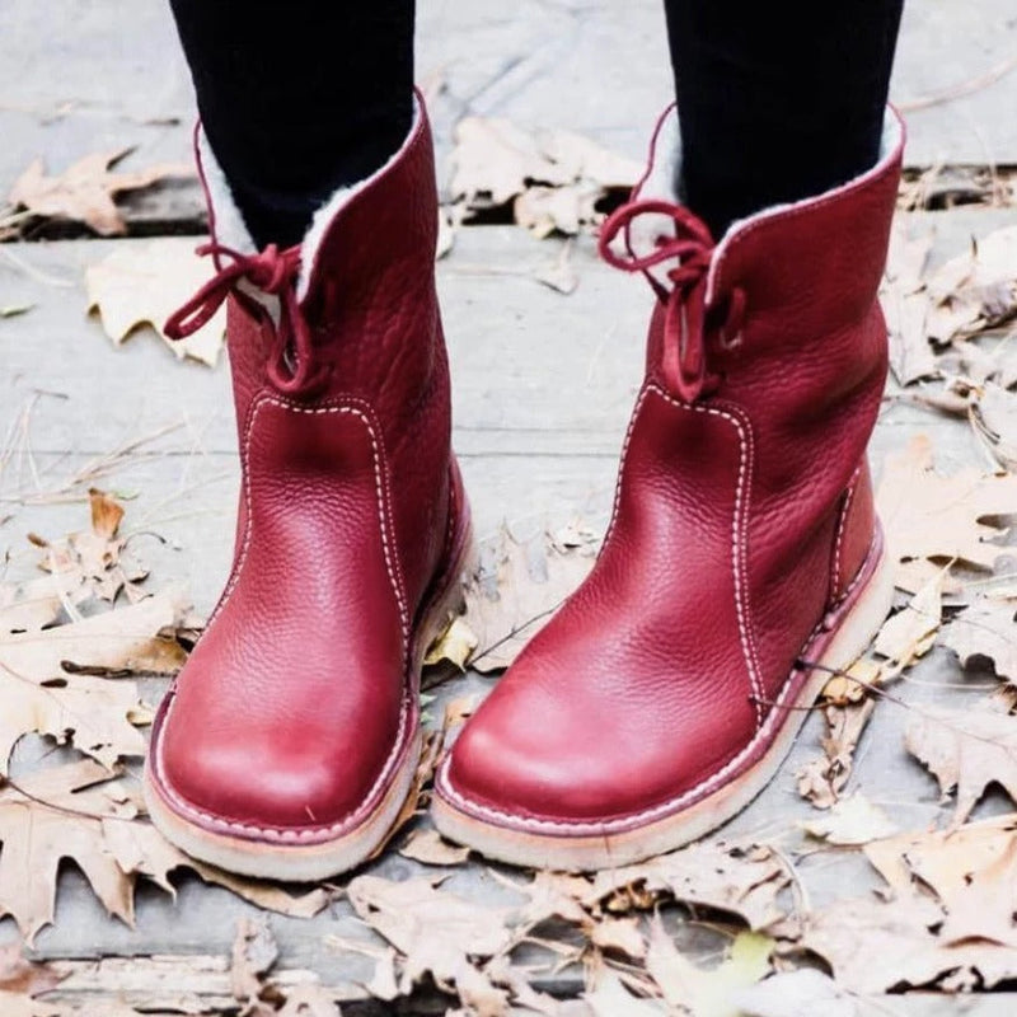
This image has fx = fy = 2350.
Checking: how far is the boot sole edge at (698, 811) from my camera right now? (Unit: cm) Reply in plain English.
Somewhere near 91.9 cm.
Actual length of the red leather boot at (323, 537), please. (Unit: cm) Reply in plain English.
Estimated 31.0 cm.
